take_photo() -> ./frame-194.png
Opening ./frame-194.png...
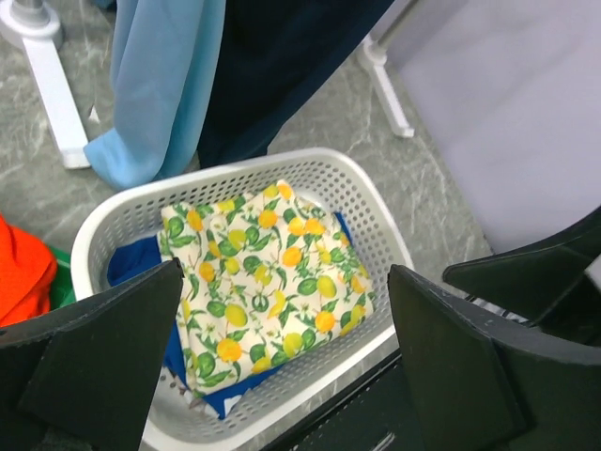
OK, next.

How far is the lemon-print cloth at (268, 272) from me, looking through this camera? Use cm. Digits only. 39.2
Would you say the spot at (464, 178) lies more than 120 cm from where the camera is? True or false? false
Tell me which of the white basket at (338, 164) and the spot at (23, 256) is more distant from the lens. white basket at (338, 164)
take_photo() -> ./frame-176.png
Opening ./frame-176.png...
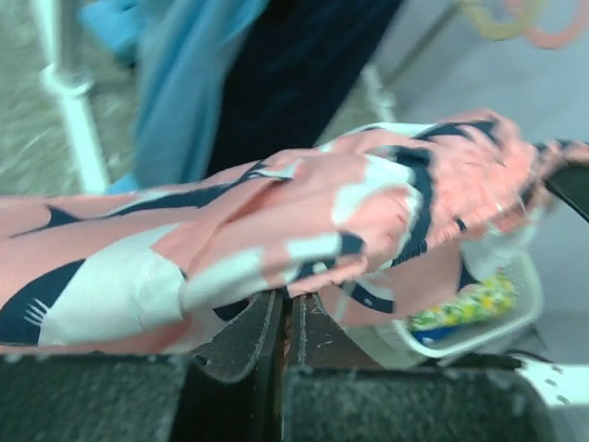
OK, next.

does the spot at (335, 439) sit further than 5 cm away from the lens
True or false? false
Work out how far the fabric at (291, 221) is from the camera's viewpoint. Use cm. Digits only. 13.2
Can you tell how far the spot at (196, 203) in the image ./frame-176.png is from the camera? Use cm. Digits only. 15.4
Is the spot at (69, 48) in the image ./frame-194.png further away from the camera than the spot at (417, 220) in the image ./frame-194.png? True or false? false
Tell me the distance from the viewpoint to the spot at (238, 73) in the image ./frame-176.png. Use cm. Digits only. 42.2
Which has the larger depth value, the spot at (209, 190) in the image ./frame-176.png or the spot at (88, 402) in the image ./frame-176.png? spot at (209, 190) in the image ./frame-176.png
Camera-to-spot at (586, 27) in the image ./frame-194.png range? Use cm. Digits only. 56.1
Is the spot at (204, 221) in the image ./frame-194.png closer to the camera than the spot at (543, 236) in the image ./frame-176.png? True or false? true
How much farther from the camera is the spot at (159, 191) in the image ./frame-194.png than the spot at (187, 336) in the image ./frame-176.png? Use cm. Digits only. 20.4
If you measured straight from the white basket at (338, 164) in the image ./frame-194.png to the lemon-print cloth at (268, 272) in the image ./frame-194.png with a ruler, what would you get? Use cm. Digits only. 17.9
